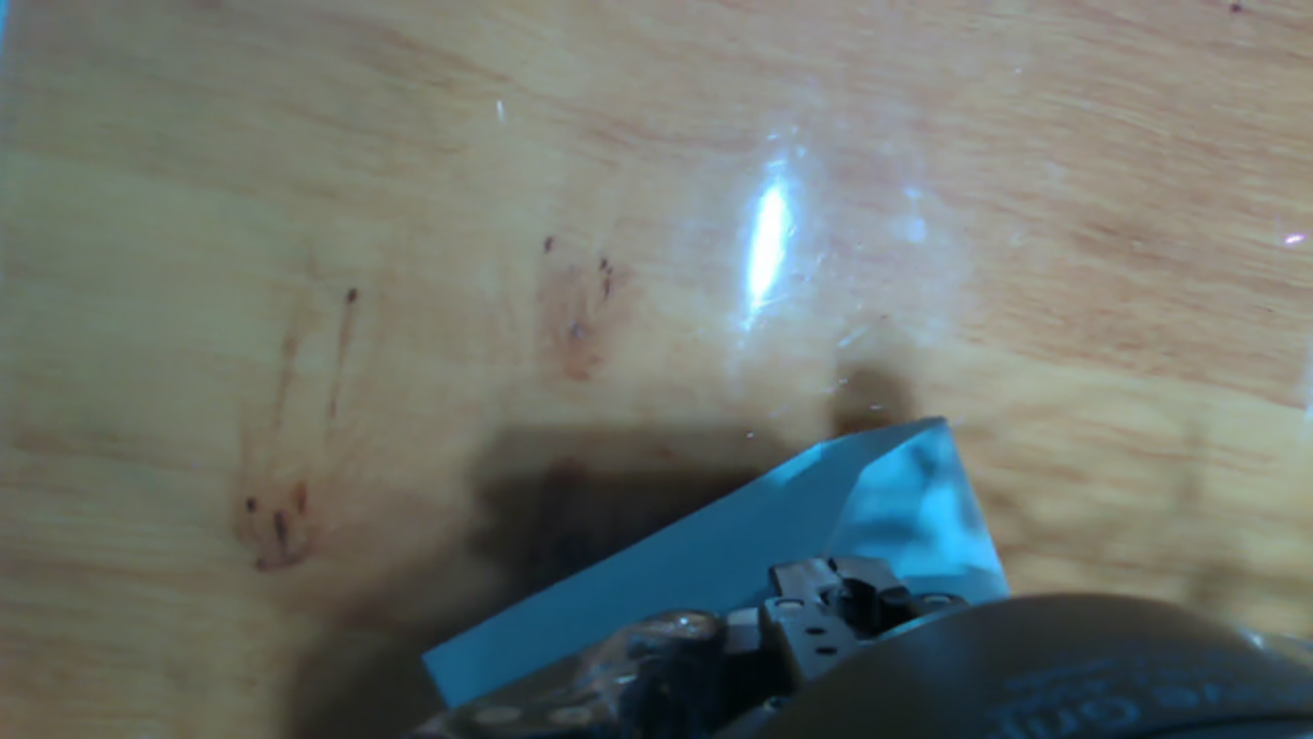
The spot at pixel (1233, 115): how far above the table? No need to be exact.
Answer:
It's 0 inches up.
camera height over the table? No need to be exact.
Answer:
It's 12 inches up.
